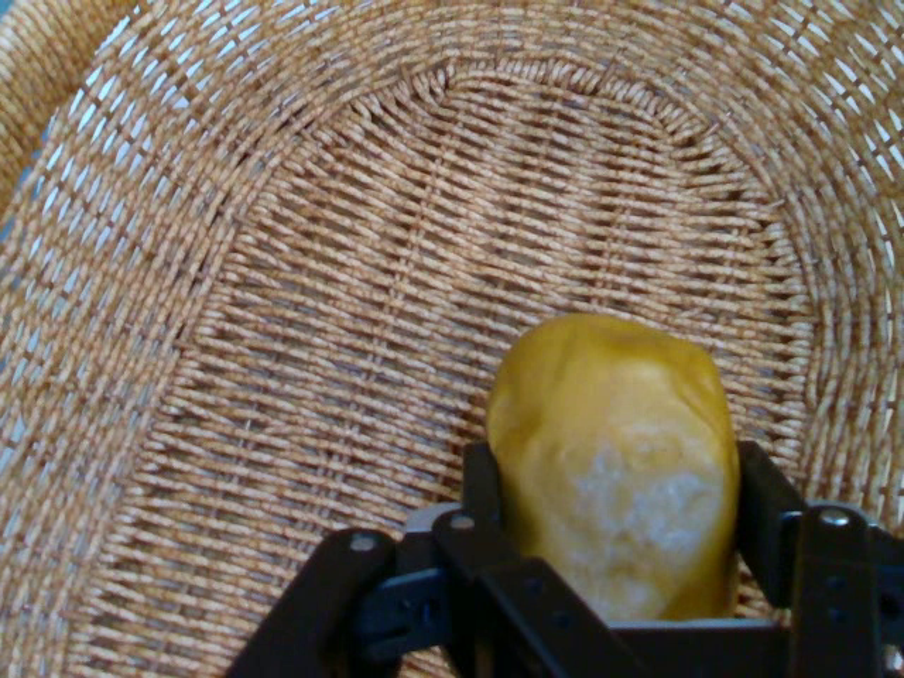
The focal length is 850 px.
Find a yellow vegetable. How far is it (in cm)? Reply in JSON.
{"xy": [610, 423], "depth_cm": 16.1}
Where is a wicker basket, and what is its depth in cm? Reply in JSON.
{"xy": [290, 219], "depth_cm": 26.2}
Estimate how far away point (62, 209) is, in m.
0.229
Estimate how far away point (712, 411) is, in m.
0.167
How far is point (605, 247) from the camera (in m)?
0.253
